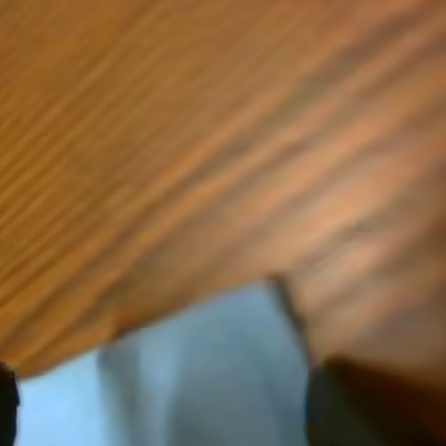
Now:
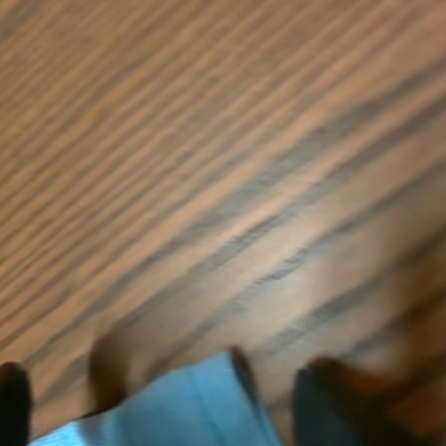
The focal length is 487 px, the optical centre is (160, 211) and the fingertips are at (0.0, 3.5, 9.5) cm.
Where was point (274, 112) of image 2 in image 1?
[300, 33]
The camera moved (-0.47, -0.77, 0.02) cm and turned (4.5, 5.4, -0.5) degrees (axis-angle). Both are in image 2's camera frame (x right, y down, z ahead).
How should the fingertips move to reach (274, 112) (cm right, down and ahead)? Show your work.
Same point in image 1: (300, 33)
Lens distortion: small
With the camera's turn undone = (300, 33) rotated by (-4.5, -5.4, 0.5) degrees = (250, 80)
Disparity in y = 80 - 112 = -32 px
Pixels from centre = 80 - 211 = -131 px
Depth = (focal length * move down - pixels from centre * move ahead) / disparity = (487 * (-0.77) - (-131) * 0.02) / (-32) = (-374.99 - (-2.62)) / (-32) = -372.37 / (-32) = 11.6 cm
Right of the camera = (x - centre x) * depth / focal length = (274 - 160) * 11.6 / 487 = 2.7 cm
Down from the camera = (y - centre y) * depth / focal length = (112 - 211) * 11.6 / 487 = -2.4 cm
Offset = (right, down, depth) - fingertips = (2.7, -2.4, 11.6) - (0.0, 3.5, 9.5) = (2.7, -5.9, 2.1) cm
Would the fingertips close on that exact spot? no
